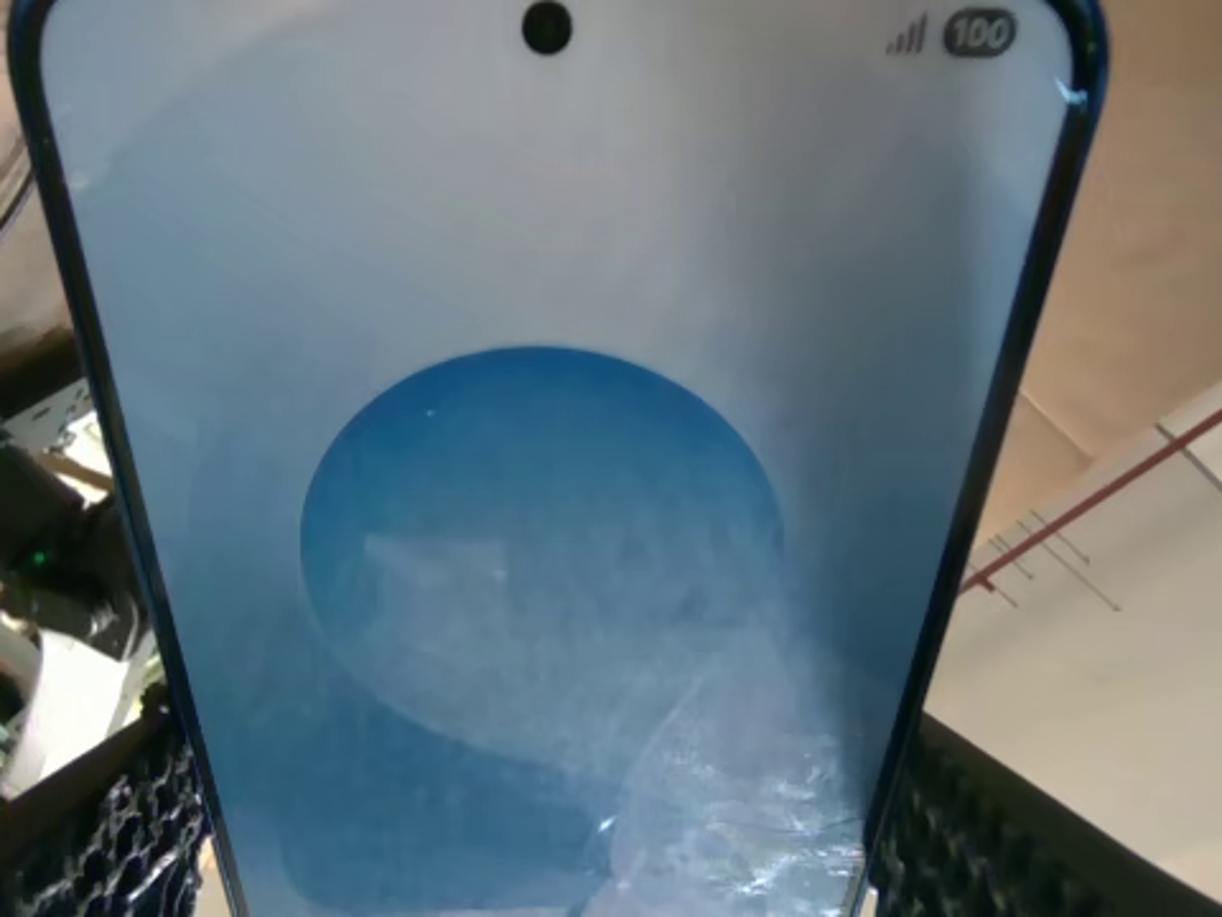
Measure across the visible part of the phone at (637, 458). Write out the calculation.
Actual span ≈ 7.6 cm
Edge pixels: (113, 458), (994, 458)
Span in pixels = 994 − 113 = 881 px
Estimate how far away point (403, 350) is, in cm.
6.7
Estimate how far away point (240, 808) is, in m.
0.09
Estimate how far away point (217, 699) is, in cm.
8.4
